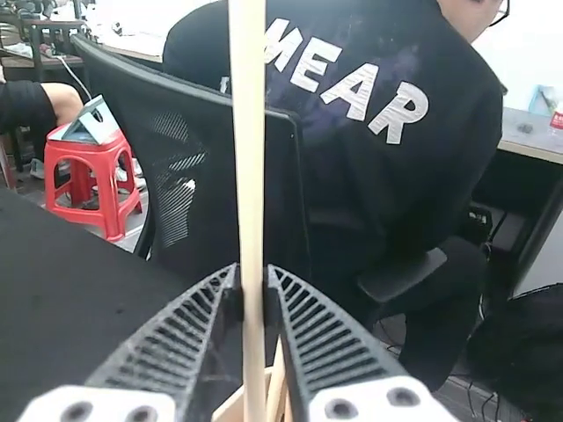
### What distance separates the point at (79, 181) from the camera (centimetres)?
154.1 centimetres, roughly.

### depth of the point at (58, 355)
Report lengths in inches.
Close to 13.4 inches.

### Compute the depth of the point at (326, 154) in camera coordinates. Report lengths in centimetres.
54.0 centimetres.

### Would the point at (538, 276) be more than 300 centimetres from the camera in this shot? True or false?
False

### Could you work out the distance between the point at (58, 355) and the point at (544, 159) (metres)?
Looks like 1.369 metres.

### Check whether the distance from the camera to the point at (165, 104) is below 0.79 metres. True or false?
True

